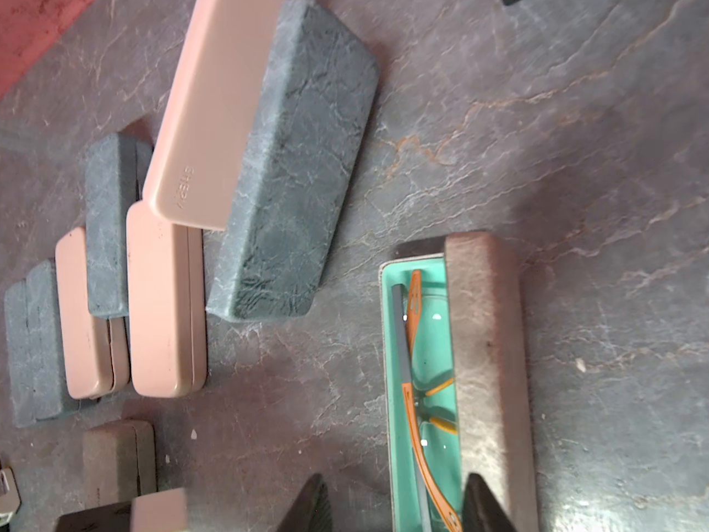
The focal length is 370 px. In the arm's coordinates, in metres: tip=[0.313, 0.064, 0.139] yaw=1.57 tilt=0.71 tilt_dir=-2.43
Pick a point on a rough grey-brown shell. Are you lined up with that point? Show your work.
Rough grey-brown shell: at (489, 364)
Where the gripper would land if it went straight down: (483, 420)
Error right in the picture ≈ 0.003 m
Error up in the picture ≈ 0.023 m
Picture right, in the arm's axes = (cos(yaw), sin(yaw)) = (cos(1.57), sin(1.57)) = (0.001, 1.000)
Picture up, in the arm's axes = (-sin(yaw), cos(yaw)) = (-1.000, 0.001)
Move = error right · picture right + error up · picture up = 0.003 · (0.001, 1.000) + 0.023 · (-1.000, 0.001) = (-0.023, 0.003) m
Goal = tip + move = (0.313, 0.064) + (-0.023, 0.003) = (0.290, 0.067) m
Distance to move = √((-0.023)² + 0.003²) = 0.023 m
Lined up (within 0.02 m)? 0.023 ≥ 0.02, so no
